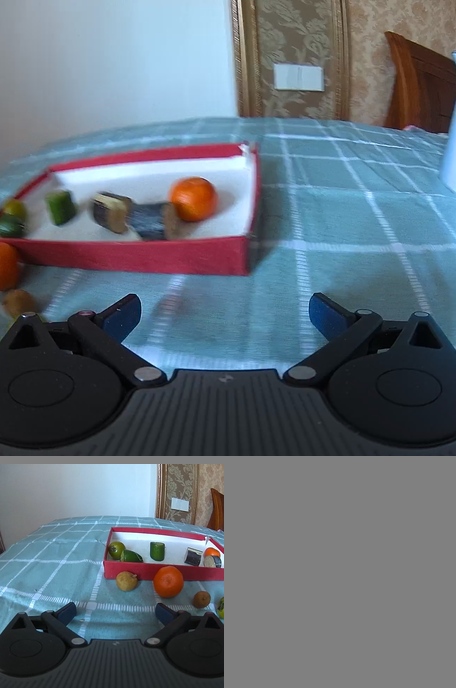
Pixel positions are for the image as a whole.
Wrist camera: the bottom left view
1. Let's figure out how wide the yellowish fruit at (126, 581) is.
0.030 m
2. need distance the red box at (142, 570) to the teal checked cloth at (50, 570)
0.169 m
